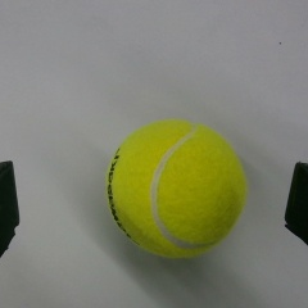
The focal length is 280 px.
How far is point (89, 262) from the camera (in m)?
0.162
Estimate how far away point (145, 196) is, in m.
0.111
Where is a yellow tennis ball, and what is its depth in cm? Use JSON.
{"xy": [177, 188], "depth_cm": 10.7}
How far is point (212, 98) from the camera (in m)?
0.192
